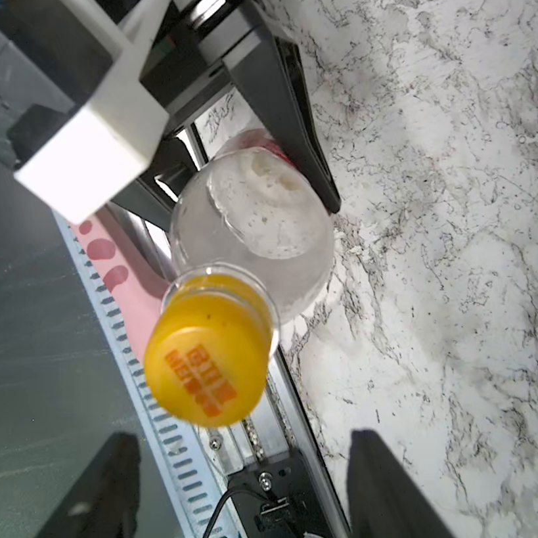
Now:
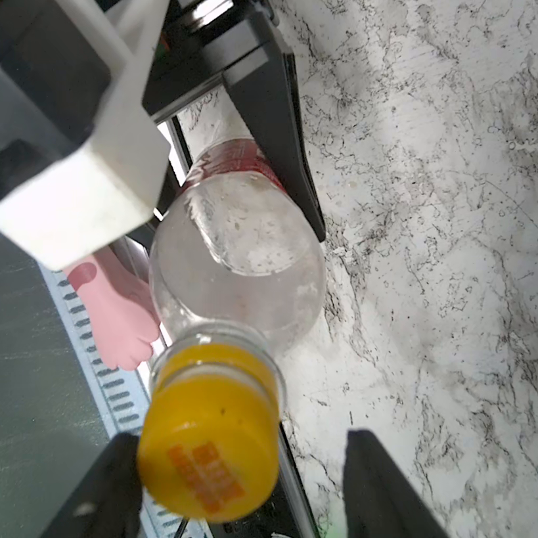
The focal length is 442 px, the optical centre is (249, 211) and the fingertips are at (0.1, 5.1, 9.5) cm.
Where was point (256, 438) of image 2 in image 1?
[242, 341]
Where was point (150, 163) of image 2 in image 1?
[147, 121]
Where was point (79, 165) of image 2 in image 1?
[83, 121]
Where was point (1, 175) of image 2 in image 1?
[25, 139]
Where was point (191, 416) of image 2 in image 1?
[183, 322]
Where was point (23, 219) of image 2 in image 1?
[44, 176]
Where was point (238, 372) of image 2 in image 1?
[233, 295]
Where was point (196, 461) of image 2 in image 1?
[191, 364]
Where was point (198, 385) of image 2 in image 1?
[193, 301]
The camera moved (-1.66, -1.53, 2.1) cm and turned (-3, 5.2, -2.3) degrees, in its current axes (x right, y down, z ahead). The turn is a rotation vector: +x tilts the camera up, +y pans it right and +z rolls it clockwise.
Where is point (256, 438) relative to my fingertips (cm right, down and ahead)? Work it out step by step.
In image 1: (242, 341)
Lens distortion: small
Corrected for the turn = (242, 341) rotated by (3, -5.2, 2.3) degrees = (197, 316)
Shift in y = 316 - 438 = -122 px
Pixels from centre = 316 - 211 = 105 px
Depth = (focal length * move down - pixels from centre * move ahead) / shift = (442 * (-1.53) - 105 * 2.1) / (-122) = (-676.26 - 220.5) / (-122) = -896.76 / (-122) = 7.4 cm
Right of the camera ~ 0.1 cm
Down from the camera ~ 3.5 cm
Offset = (right, down, depth) - fingertips = (0.1, 3.5, 7.4) - (0.1, 5.1, 9.5) = (0.0, -1.6, -2.1) cm
Is that point where the fingertips would close? no
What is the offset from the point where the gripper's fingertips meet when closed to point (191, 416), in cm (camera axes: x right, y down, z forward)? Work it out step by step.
In image 1: (183, 322)
Lens distortion: small
Corrected for the turn = (183, 322) rotated by (3, -5.2, 2.3) degrees = (138, 296)
Shift in y = 296 - 416 = -120 px
Pixels from centre = 296 - 211 = 85 px
Depth = (focal length * move down - pixels from centre * move ahead) / shift = (442 * (-1.53) - 85 * 2.1) / (-120) = (-676.26 - 178.5) / (-120) = -854.76 / (-120) = 7.1 cm
Right of the camera ~ -0.9 cm
Down from the camera ~ 3.1 cm
Offset = (right, down, depth) - fingertips = (-0.9, 3.1, 7.1) - (0.1, 5.1, 9.5) = (-1.0, -2.0, -2.4) cm
Is that point where the fingertips would close? no
